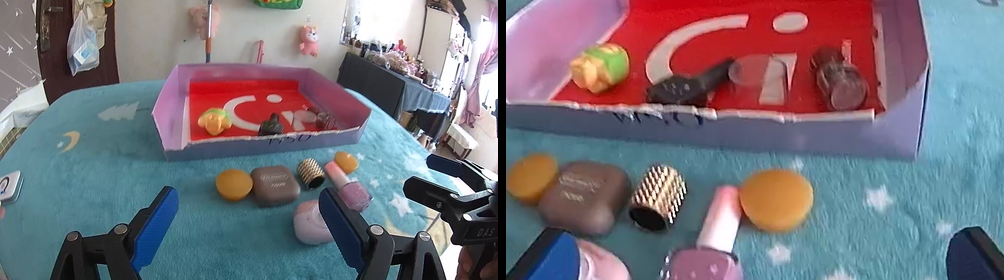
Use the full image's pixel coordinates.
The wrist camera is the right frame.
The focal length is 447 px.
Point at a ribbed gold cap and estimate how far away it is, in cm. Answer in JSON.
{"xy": [658, 196], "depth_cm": 22.2}
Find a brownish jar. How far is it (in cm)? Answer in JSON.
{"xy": [840, 79], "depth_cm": 28.3}
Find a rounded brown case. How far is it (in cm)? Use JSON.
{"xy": [583, 196], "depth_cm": 23.1}
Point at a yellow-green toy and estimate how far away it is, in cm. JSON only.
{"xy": [599, 67], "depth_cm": 32.4}
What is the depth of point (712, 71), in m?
0.327
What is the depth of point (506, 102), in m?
0.278
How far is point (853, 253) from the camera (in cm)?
20.8
